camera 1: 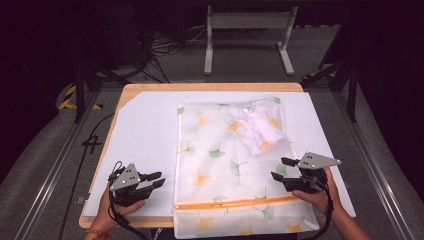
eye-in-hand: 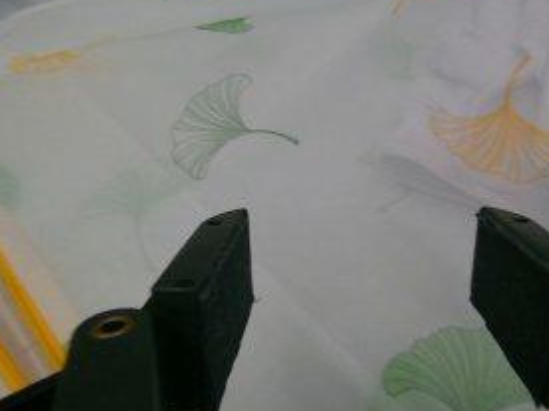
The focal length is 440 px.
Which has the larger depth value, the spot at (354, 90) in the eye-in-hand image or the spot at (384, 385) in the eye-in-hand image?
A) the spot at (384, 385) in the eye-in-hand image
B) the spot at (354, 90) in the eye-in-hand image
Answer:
B)
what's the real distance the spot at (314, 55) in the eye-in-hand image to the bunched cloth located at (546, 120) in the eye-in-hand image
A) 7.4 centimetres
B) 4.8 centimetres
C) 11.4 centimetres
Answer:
C)
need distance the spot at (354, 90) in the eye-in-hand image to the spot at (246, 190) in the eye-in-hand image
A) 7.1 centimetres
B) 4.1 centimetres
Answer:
A)
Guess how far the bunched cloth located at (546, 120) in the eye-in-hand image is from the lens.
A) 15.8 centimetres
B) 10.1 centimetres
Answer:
A)
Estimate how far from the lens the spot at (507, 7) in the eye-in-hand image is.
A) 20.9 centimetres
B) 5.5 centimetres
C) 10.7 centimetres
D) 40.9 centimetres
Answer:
A)
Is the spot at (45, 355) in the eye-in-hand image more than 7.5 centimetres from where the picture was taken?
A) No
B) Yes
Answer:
B)
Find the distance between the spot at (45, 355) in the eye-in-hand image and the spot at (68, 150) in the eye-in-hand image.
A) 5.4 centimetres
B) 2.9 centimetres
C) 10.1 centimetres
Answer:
C)
